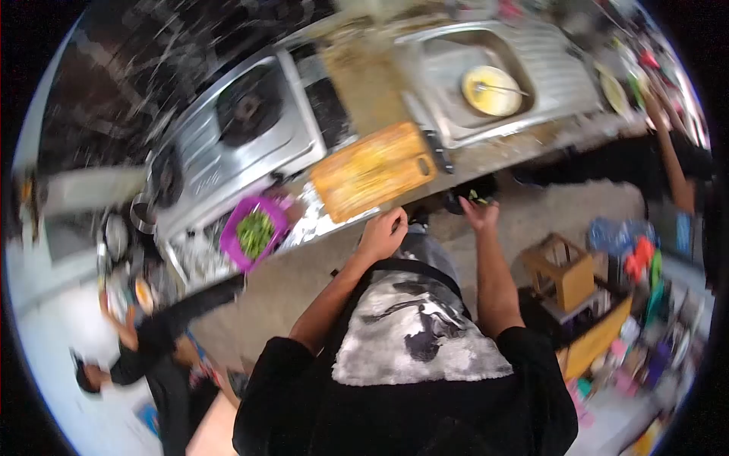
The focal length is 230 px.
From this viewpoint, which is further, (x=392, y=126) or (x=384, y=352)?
(x=392, y=126)

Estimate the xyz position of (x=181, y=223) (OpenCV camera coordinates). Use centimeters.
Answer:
(-66.1, -4.4, 64.8)

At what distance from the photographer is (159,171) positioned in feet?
1.92

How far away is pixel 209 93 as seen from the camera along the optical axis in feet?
1.65

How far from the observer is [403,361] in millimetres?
225

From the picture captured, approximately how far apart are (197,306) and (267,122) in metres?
2.38

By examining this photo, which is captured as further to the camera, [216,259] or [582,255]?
[582,255]

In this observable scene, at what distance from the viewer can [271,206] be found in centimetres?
66.7

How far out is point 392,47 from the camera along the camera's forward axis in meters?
0.52

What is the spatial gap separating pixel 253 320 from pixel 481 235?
2.13 metres

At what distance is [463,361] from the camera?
0.723 ft

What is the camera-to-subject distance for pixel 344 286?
0.46 m

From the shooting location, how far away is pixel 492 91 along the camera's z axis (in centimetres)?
58.7

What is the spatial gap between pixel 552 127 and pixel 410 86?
476mm

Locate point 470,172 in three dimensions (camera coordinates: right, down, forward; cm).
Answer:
(28.2, -17.1, 56.5)

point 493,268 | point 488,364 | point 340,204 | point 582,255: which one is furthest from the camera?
point 582,255

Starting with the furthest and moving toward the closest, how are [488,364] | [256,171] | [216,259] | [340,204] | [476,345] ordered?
[216,259]
[340,204]
[256,171]
[476,345]
[488,364]

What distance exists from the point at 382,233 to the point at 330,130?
341 millimetres

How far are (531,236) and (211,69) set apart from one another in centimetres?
200.6

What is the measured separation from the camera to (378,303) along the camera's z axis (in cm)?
35.1

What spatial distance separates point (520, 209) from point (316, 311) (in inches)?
59.42

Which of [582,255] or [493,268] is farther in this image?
[582,255]

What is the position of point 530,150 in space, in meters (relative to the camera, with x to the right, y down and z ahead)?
(0.479, -0.250, 0.521)
